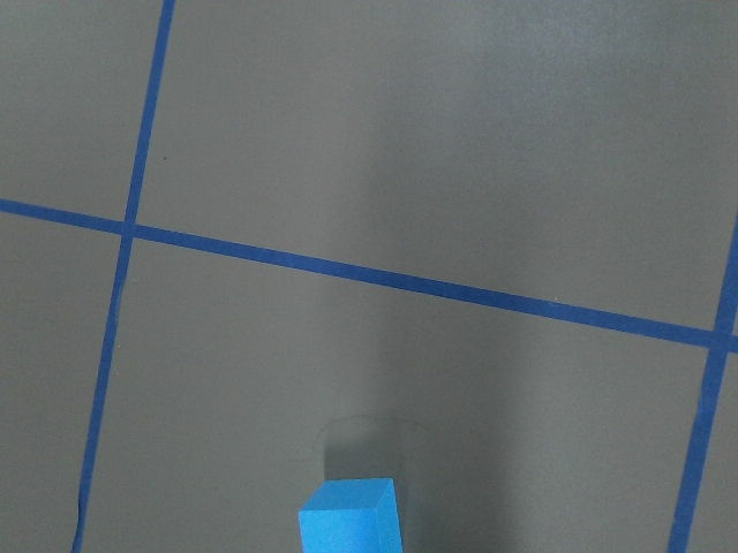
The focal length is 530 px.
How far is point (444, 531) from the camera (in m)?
0.347
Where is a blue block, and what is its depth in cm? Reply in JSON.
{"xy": [349, 517], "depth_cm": 30.7}
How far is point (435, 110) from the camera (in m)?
0.347
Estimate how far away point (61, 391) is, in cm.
41.5
